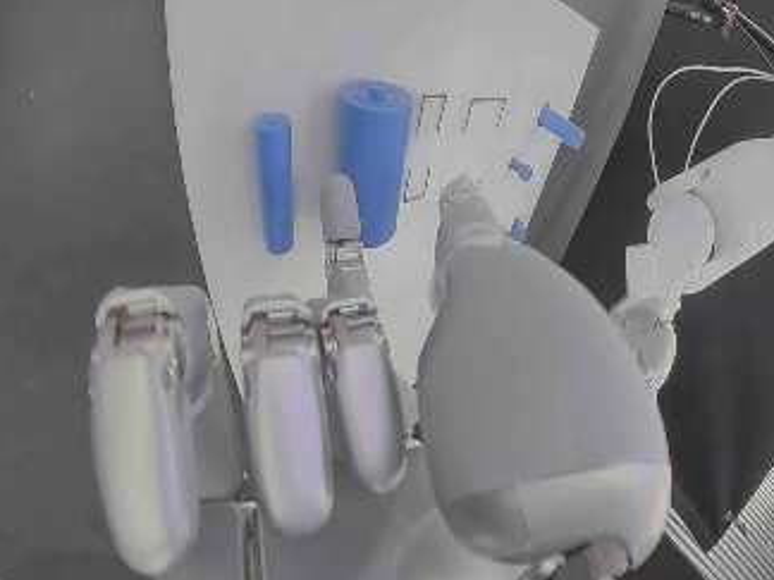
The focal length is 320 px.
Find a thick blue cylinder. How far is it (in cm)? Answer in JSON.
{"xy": [373, 158], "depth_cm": 13.2}
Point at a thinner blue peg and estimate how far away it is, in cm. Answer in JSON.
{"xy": [273, 182], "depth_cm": 12.0}
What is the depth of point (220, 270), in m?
0.135
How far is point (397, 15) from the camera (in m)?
0.137
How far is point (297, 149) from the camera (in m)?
0.136
